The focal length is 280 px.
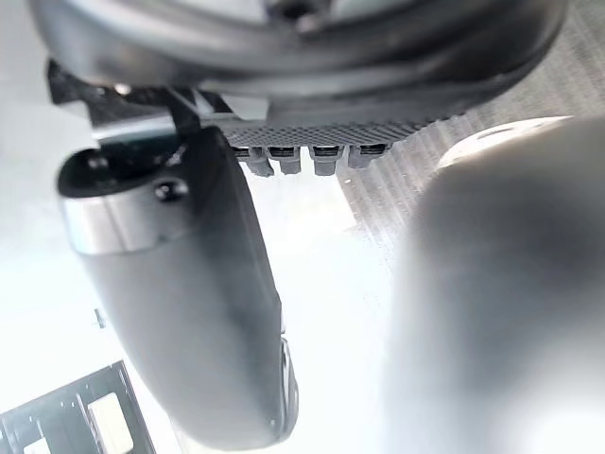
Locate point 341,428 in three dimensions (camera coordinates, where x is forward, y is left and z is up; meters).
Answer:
(0.836, -0.100, -0.578)

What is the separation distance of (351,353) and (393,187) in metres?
0.458

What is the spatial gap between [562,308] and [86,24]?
0.153 meters

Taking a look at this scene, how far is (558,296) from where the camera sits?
0.358 ft

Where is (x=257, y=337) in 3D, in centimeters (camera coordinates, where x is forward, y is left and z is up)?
(6.8, 1.2, -2.5)

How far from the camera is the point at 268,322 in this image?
0.071 metres

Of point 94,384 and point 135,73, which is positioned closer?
point 135,73

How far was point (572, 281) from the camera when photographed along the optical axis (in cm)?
11.1

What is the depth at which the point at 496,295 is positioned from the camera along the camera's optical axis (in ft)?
0.413

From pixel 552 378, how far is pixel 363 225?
1.987ft

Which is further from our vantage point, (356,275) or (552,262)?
(356,275)

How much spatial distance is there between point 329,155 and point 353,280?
0.649 metres

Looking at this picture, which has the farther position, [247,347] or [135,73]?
[247,347]

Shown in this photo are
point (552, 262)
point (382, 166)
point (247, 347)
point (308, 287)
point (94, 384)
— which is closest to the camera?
point (247, 347)

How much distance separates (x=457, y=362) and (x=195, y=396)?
10.0 centimetres

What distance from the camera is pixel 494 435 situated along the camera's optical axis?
0.294 feet

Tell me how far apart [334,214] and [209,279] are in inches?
27.12

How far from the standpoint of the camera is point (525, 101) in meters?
0.476

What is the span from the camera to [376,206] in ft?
2.173

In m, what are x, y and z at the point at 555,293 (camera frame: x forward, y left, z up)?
(0.111, -0.097, -0.024)

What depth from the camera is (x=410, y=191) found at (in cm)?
61.1

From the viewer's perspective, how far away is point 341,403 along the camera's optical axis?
0.823 m

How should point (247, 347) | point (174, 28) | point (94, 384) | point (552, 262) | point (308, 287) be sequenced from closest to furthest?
point (174, 28), point (247, 347), point (552, 262), point (308, 287), point (94, 384)
